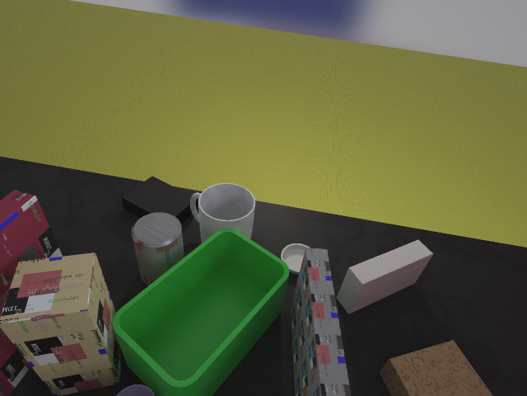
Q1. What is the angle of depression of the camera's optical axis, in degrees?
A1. About 41 degrees

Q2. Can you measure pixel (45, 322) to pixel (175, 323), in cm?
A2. About 21.4 centimetres

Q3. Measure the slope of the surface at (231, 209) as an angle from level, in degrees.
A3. About 88 degrees

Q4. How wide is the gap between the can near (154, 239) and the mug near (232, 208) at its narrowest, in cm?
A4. About 4.1 centimetres

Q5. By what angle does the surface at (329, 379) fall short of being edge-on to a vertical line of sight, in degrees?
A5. About 90 degrees

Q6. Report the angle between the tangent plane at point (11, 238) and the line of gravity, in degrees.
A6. About 0 degrees

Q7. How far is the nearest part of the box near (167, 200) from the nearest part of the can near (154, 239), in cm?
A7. About 4.9 centimetres

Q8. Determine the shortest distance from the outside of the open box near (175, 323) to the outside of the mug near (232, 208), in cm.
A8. About 1.0 centimetres

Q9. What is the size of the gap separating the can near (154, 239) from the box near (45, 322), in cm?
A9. About 8.0 centimetres

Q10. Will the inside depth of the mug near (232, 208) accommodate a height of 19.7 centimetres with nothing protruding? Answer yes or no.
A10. No

